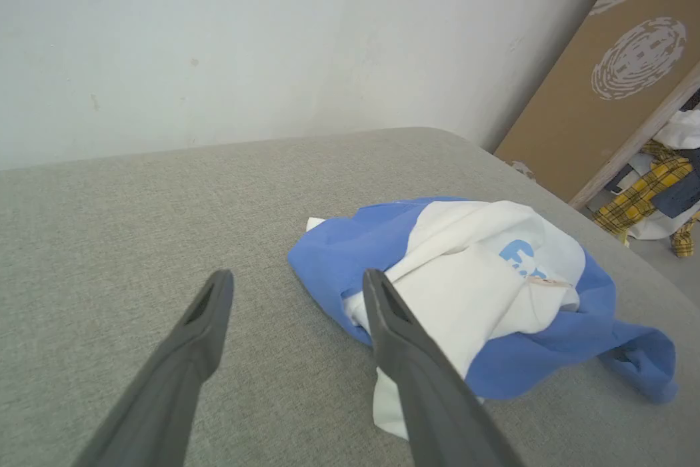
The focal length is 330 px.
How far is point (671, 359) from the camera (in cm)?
21.7
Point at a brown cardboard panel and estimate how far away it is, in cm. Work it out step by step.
Pixel: (612, 80)
Edge pixels: (573, 38), (653, 111)
Size in pixels = sqrt((653 - 573)**2 + (111 - 38)**2) = 108 px
Real size ~ 23.1 cm
Distance = focal length * real size / size in pixels = 330 * 23.1 / 108 = 70.6 cm
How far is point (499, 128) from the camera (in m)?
0.96
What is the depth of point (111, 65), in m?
0.38
